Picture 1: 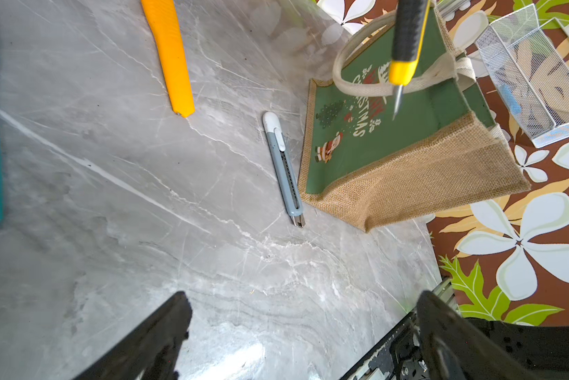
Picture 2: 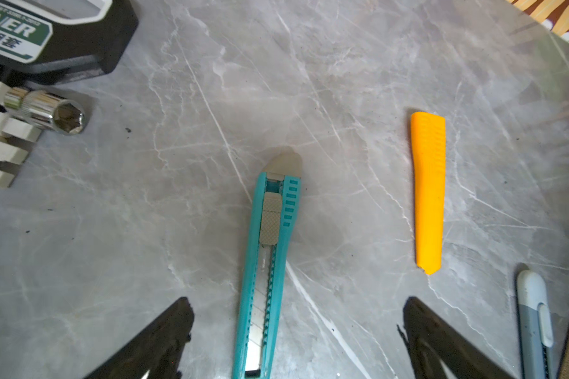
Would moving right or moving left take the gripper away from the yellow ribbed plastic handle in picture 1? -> right
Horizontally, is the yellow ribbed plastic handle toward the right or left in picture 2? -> right
